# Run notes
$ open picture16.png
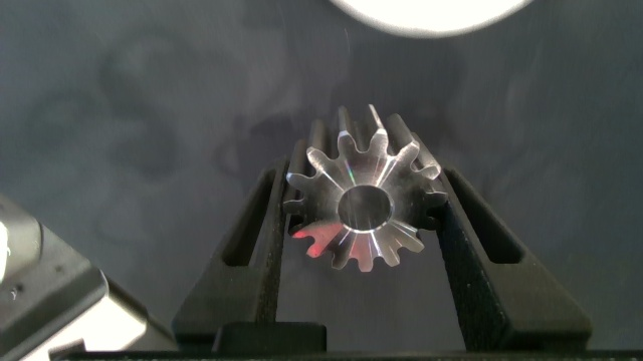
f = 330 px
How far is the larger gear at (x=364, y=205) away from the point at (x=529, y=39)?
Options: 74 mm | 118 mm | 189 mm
118 mm
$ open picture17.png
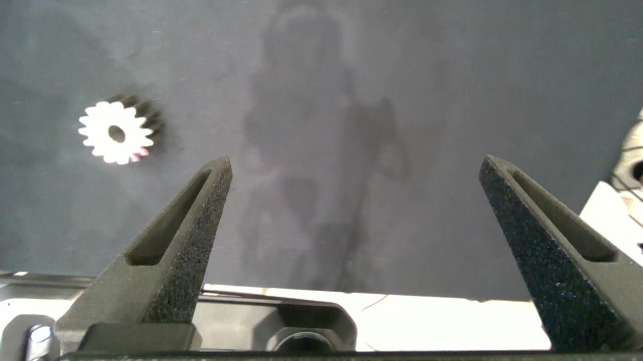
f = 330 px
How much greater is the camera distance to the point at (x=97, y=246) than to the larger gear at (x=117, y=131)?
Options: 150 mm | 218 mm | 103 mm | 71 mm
71 mm
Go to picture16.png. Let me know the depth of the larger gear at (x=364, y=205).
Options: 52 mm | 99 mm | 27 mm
99 mm
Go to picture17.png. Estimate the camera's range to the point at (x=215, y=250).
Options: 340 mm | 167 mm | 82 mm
340 mm
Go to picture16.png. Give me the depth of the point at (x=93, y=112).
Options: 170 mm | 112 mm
170 mm
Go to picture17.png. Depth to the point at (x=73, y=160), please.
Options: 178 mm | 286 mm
286 mm
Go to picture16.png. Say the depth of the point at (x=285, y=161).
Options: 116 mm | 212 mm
116 mm
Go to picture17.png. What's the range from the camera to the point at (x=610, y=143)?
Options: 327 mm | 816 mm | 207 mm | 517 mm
327 mm
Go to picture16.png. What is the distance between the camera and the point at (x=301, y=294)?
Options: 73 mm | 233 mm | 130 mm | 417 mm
233 mm
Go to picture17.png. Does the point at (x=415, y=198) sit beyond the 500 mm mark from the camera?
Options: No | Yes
No
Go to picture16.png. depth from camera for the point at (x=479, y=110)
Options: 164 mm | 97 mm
164 mm
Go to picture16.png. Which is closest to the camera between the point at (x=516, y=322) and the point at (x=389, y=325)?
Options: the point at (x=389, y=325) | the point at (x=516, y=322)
the point at (x=516, y=322)
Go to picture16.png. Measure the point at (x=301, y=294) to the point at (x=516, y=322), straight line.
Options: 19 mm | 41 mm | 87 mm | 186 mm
186 mm
